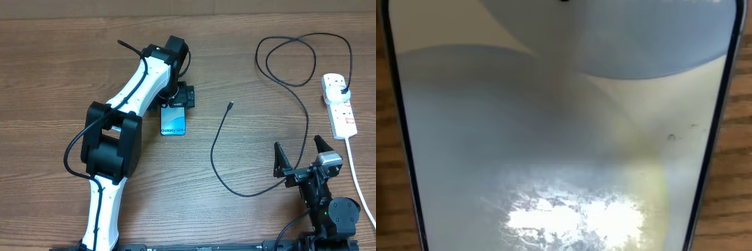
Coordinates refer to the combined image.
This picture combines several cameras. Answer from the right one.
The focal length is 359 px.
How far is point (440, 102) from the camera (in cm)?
8.1
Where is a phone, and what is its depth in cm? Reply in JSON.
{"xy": [562, 151], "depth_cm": 8.7}
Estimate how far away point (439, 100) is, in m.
0.081
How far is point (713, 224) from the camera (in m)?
0.108
